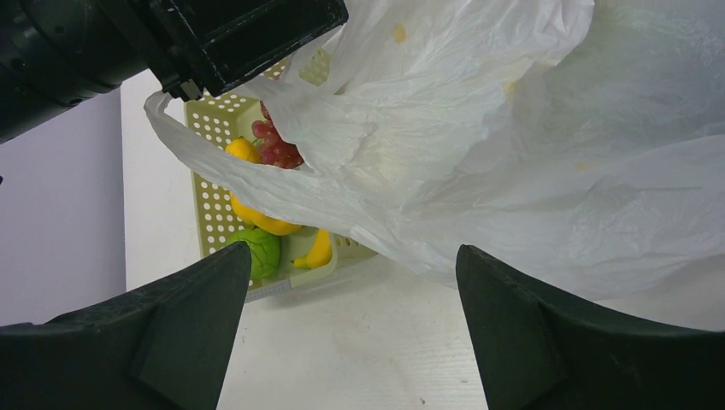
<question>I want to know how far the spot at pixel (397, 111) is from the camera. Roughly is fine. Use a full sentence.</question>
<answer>From where the picture was taken, the spot at pixel (397, 111) is about 21 cm away.</answer>
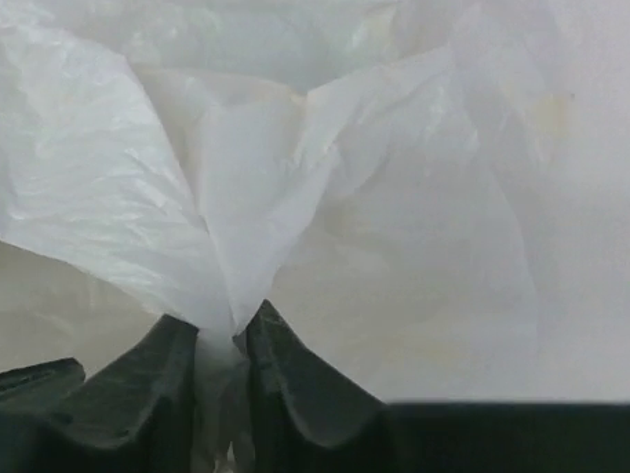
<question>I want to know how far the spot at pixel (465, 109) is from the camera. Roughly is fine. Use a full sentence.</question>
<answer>From where the picture was taken, the spot at pixel (465, 109) is about 30 cm away.</answer>
